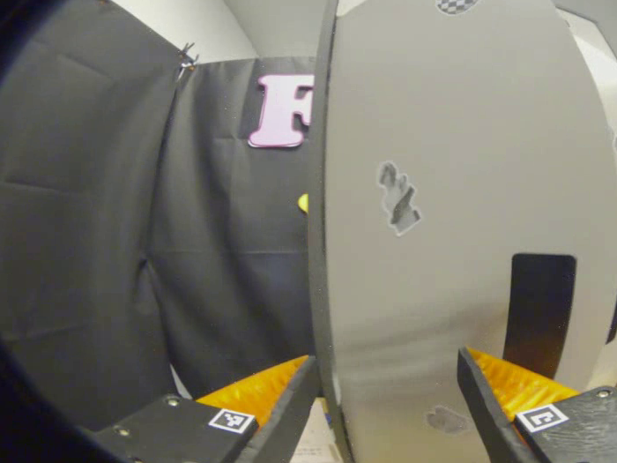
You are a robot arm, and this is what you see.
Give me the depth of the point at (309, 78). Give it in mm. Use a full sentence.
The distance from the camera to the point at (309, 78) is 925mm.
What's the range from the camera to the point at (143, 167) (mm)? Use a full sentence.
The camera is separated from the point at (143, 167) by 808mm.
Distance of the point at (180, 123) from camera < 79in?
yes
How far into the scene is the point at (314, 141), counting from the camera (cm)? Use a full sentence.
In this image, the depth of the point at (314, 141) is roughly 29.8cm.
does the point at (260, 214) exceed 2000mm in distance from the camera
no
